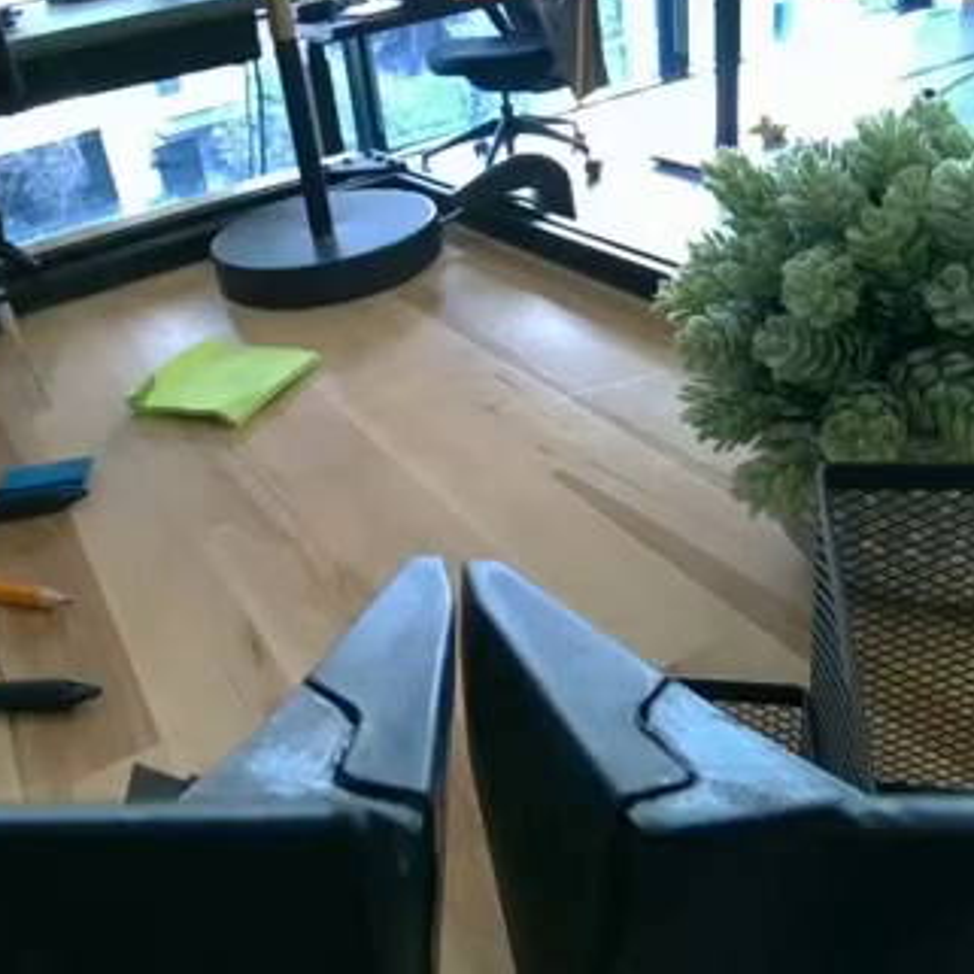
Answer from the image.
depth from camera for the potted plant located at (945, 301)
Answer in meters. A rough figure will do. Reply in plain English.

Estimated at 0.24 m.

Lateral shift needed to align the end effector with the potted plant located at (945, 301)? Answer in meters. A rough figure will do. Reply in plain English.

My estimate is 0.13 m right.

